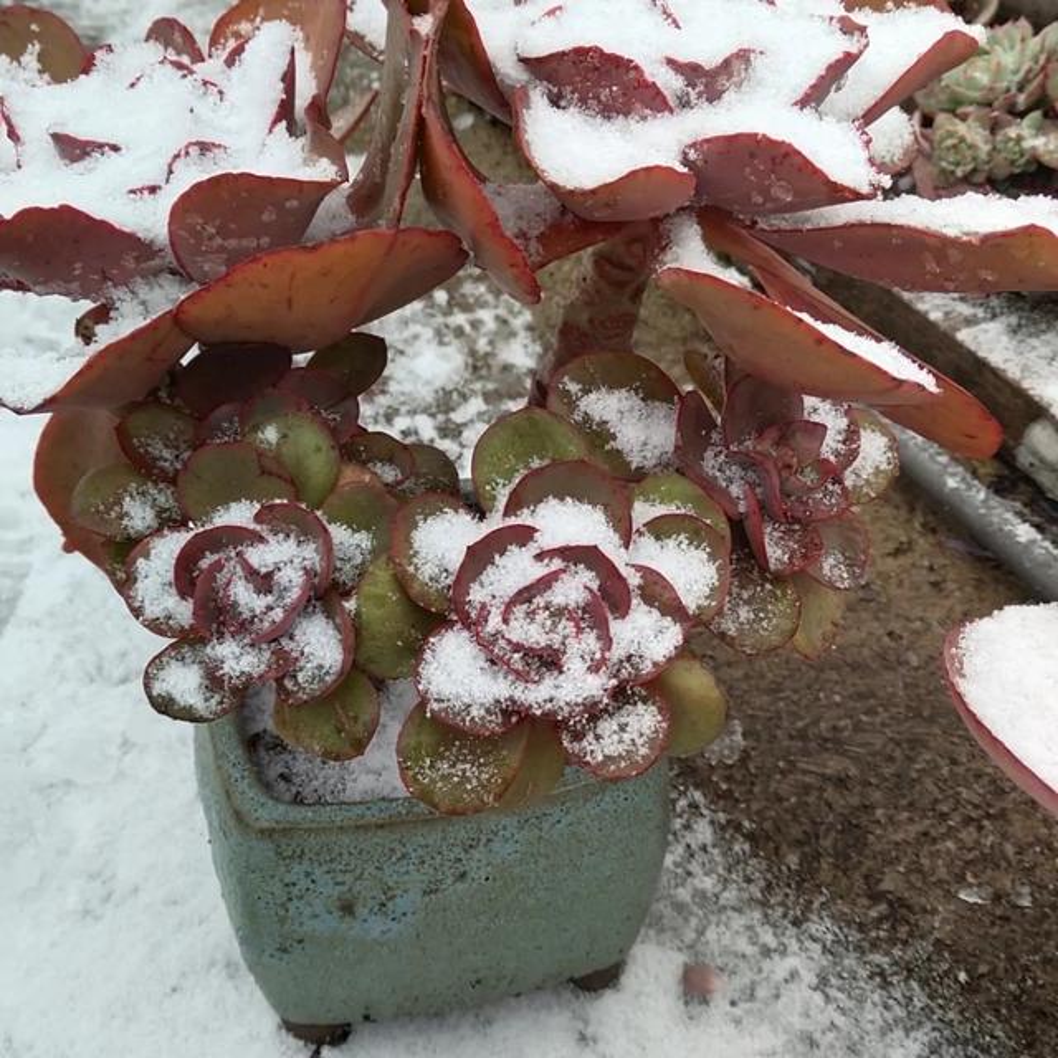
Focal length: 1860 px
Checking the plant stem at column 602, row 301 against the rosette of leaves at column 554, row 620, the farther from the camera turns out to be the plant stem.
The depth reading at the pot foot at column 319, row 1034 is 59 cm.
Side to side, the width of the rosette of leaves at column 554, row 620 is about 8 cm.
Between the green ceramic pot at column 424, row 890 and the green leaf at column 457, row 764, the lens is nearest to the green leaf.
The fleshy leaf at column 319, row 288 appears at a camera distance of 38 cm.
